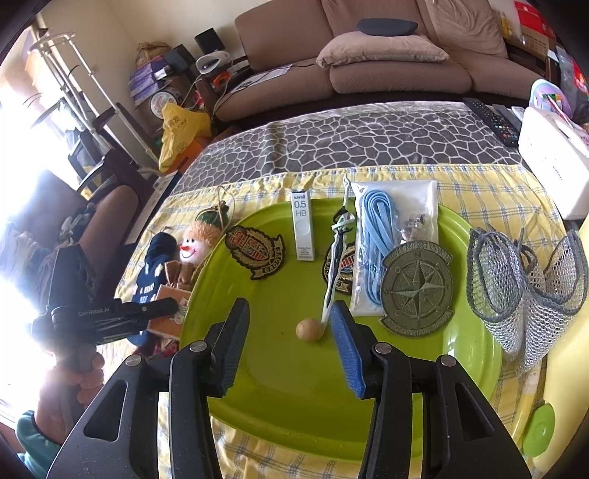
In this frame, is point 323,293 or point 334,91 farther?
point 334,91

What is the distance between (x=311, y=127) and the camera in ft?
1.439

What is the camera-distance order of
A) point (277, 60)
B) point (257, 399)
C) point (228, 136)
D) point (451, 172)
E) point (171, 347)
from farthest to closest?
point (277, 60) > point (228, 136) > point (451, 172) > point (171, 347) > point (257, 399)

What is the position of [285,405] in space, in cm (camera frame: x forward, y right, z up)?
(16.3, -0.3, -14.2)

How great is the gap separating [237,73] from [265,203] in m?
1.348

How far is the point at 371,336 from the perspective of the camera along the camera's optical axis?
0.275ft

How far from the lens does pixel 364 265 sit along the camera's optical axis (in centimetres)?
19.8

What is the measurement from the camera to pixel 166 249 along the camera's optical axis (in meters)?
0.321

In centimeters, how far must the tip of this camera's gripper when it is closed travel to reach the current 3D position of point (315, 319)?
8.2

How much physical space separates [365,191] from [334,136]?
240 millimetres

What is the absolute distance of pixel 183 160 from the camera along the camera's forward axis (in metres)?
1.034

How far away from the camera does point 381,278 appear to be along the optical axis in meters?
0.187

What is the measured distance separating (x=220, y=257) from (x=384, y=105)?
46.5 cm

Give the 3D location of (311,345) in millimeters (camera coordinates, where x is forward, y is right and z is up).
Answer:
(199, 21, -95)

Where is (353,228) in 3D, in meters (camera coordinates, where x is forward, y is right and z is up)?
(0.211, 0.062, 0.015)

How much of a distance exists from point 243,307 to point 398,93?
0.982 m

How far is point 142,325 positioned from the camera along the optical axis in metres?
0.210

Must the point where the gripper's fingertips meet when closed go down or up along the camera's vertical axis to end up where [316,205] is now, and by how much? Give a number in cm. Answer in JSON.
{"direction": "up", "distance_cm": 7.7}

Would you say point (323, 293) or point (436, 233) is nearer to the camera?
point (436, 233)

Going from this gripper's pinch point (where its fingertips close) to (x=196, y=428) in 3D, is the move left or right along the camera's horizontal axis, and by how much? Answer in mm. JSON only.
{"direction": "left", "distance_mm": 25}

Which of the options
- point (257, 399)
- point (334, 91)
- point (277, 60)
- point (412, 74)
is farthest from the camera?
point (277, 60)

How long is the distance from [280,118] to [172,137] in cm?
53.7

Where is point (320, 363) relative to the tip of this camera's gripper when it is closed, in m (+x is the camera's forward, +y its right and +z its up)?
(0.056, 0.028, -0.071)

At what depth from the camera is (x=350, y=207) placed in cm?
21.4

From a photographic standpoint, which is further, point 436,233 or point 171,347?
point 171,347

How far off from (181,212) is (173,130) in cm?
70.9

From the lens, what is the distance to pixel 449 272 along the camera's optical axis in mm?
161
